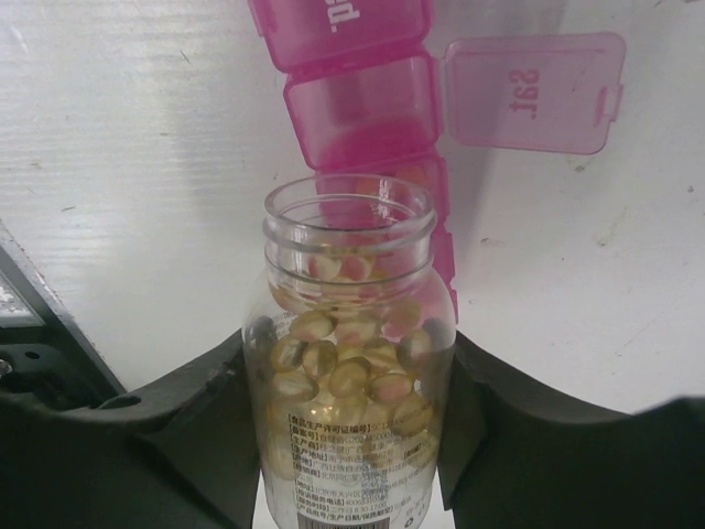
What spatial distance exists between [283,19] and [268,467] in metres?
0.107

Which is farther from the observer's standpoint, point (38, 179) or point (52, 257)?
point (52, 257)

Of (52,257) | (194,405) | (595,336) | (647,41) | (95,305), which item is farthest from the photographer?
(595,336)

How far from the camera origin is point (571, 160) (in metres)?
0.149

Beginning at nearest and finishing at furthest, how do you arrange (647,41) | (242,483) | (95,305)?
(242,483) < (647,41) < (95,305)

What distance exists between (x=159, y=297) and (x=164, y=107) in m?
0.089

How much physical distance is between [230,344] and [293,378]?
2.7 cm

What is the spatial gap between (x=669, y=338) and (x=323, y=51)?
0.763 feet

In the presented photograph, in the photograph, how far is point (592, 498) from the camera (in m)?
0.050

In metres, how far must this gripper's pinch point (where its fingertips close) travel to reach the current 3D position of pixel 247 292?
0.060

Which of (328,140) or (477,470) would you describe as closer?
(477,470)

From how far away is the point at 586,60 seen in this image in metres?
0.089

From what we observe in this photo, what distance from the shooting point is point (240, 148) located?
0.141 metres

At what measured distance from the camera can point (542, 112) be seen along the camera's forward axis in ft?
0.332

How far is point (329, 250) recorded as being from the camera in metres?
0.084

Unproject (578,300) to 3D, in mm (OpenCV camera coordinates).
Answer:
(106, 15, 201)

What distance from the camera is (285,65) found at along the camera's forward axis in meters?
0.103

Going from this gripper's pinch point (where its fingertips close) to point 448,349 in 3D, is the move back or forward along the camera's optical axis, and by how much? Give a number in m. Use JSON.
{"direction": "back", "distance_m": 0.046}

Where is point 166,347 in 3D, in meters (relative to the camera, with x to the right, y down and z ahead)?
(-0.094, 0.040, 0.213)

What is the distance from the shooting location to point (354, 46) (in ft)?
0.330

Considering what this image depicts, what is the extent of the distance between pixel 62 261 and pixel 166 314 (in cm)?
4.7

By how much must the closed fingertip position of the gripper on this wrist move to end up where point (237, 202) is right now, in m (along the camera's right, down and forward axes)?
(-0.041, -0.041, 0.006)

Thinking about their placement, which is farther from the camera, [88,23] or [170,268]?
[170,268]

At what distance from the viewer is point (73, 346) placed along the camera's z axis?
219 mm

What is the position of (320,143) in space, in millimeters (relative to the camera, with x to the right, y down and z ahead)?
(-10, -34, 119)

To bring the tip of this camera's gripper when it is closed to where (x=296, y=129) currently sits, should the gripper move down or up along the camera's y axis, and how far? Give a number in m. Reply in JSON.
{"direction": "up", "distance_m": 0.055}
